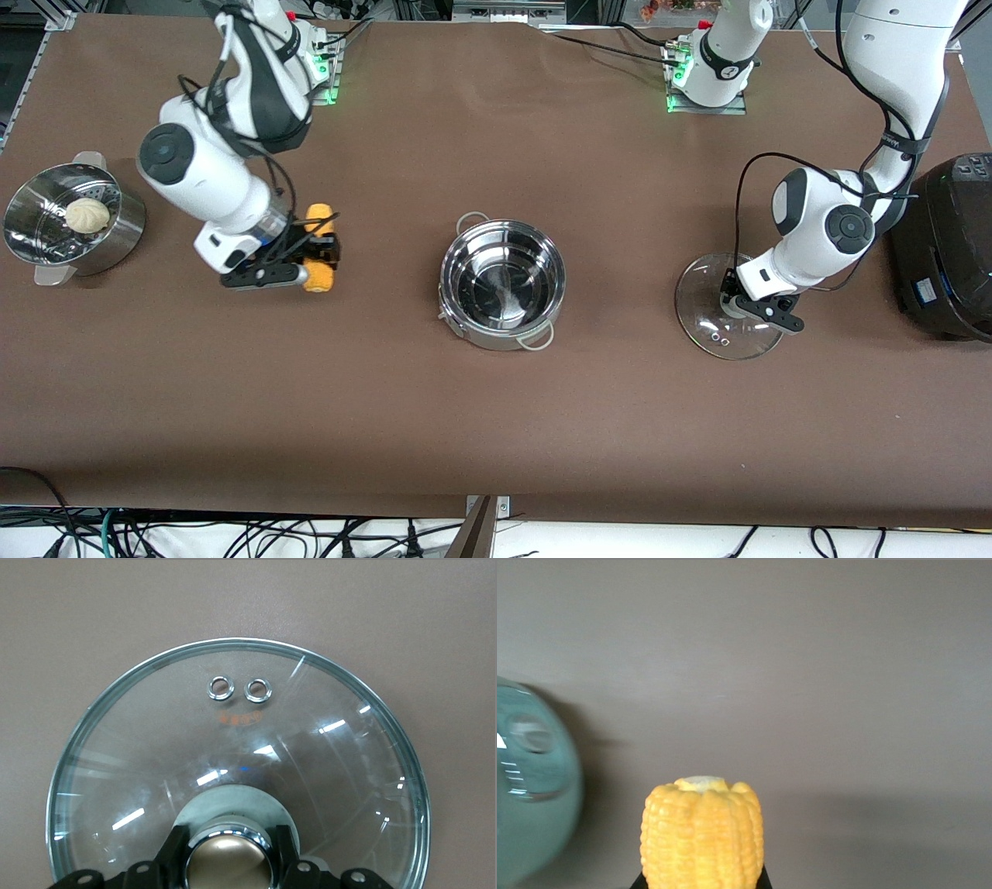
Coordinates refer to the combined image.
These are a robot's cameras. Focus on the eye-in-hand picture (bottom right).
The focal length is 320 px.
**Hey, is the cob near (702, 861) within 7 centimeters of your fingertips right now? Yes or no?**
Yes.

